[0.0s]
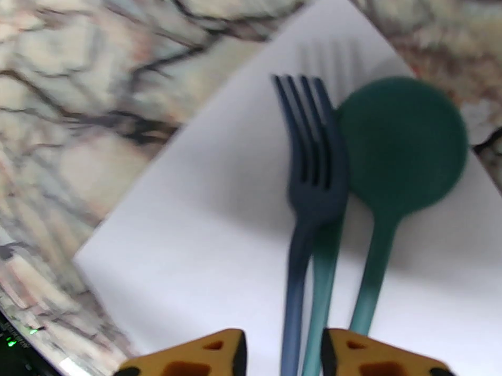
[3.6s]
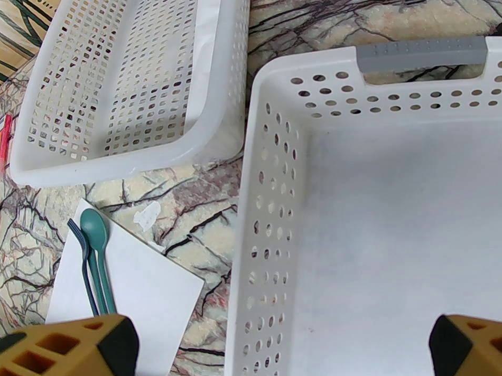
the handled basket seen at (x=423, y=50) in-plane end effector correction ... Right by 7 cm, then up by 4 cm
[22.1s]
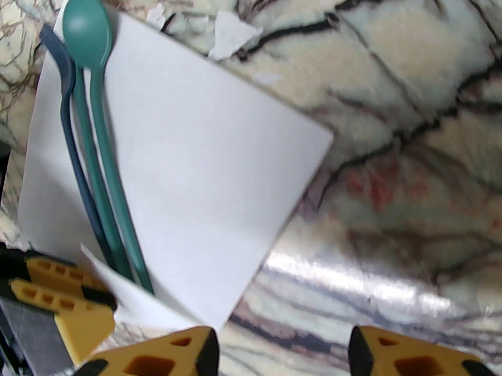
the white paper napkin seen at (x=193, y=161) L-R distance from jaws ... Left by 4 cm
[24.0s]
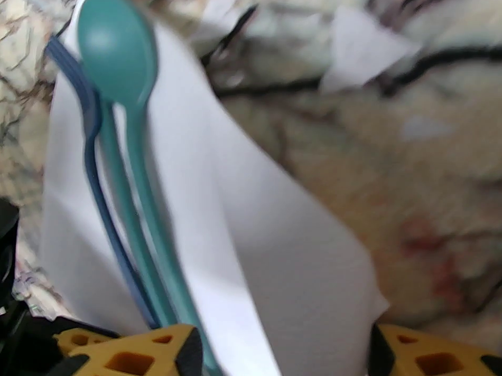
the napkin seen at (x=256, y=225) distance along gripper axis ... 2 cm
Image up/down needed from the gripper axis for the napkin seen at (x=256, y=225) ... Up
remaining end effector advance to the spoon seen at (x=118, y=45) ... 5 cm
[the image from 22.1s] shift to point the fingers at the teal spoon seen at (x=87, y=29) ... Left by 10 cm, then up by 6 cm
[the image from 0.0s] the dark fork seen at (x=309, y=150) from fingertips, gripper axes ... Right by 0 cm, then up by 3 cm, then forward by 4 cm
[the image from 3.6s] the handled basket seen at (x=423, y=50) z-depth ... 19 cm
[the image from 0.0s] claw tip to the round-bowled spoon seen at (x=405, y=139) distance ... 6 cm
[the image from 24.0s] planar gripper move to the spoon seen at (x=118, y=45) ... Left by 6 cm, then up by 6 cm
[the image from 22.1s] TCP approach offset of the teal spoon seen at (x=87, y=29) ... 11 cm
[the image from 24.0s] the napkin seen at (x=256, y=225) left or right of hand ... Left
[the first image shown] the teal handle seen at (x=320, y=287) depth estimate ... 12 cm
